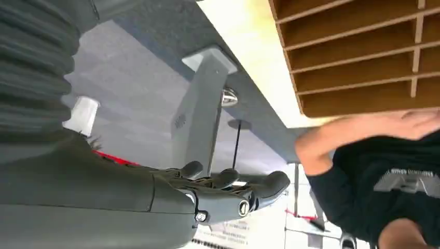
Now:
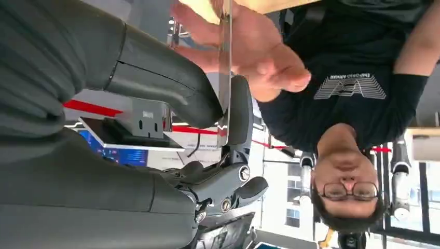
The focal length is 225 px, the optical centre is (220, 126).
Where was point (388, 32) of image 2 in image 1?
out of view
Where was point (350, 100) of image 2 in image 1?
[413, 197]
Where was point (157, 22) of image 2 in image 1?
[213, 92]
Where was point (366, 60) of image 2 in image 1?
[429, 160]
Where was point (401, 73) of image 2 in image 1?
out of view
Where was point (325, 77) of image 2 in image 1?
[385, 170]
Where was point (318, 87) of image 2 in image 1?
[378, 179]
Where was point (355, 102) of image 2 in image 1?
[419, 200]
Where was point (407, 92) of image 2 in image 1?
out of view
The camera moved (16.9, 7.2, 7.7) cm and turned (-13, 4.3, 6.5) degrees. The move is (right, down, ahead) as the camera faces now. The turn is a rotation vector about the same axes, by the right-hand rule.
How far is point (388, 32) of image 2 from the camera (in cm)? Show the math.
Match in image 1: out of view, so can't triangulate
Estimated depth: about 66.1 cm
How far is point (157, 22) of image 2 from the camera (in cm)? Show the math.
Match in image 1: (213, 92)
Lens distortion: small
With the camera's turn undone = (213, 92) rotated by (13, -4.3, -6.5) degrees = (188, 39)
Shift in x = 188 - 157 = 31 px
Pixels from centre = 188 - 220 = -32 px
Depth = (focal length * move right - pixels from centre * move ahead) / shift = (225 * 16.9 - (-32) * 7.7) / 31 = (3802.5 - (-246.4)) / 31 = 4048.9 / 31 = 130.6 cm
